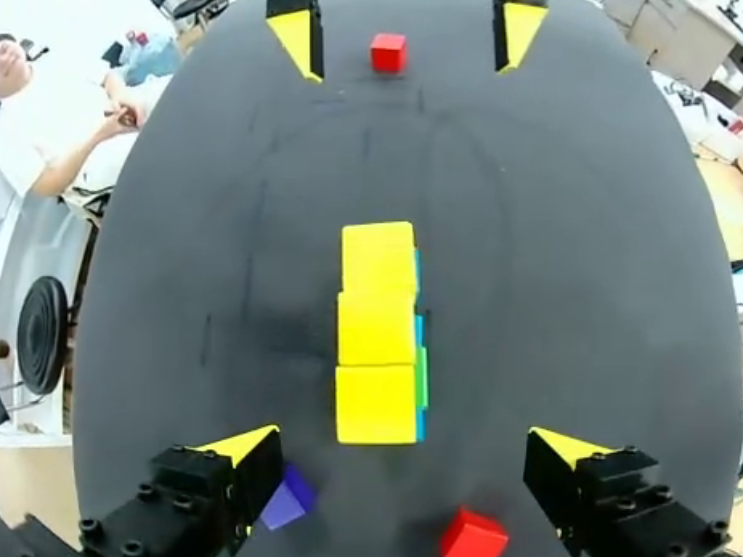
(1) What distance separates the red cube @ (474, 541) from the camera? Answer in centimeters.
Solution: 16.4 centimeters
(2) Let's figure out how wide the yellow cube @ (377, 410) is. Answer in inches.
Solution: 1.2 inches
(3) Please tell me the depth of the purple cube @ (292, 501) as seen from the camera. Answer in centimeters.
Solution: 17.3 centimeters
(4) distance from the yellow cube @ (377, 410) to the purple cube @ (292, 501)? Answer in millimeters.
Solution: 106 millimeters
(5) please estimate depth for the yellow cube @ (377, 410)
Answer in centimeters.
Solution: 12.7 centimeters
